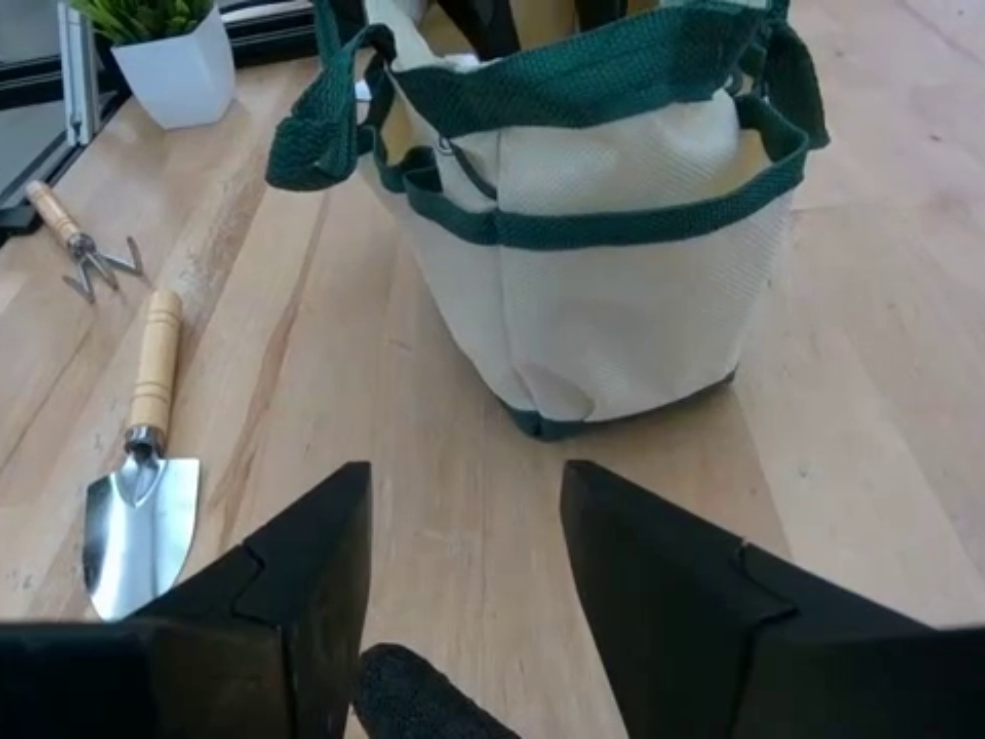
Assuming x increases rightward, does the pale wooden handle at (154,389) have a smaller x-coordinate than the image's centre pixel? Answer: Yes.
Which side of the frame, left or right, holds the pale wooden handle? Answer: Left.
